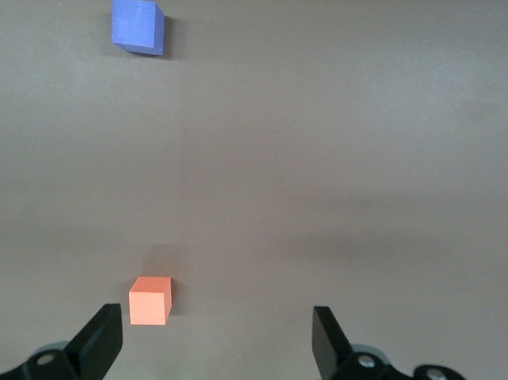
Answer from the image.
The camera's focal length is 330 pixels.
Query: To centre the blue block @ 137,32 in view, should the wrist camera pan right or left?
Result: Left
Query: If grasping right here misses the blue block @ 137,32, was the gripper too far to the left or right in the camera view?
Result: Right
